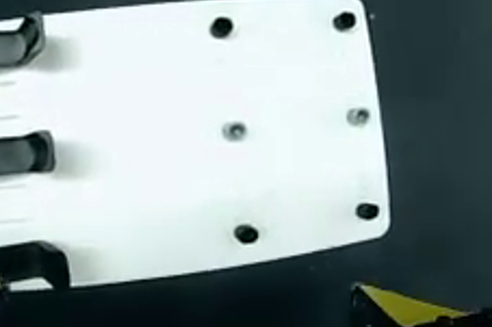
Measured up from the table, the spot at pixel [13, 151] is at 3 cm.
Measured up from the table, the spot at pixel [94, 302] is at 0 cm.
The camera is 27 cm above the table.
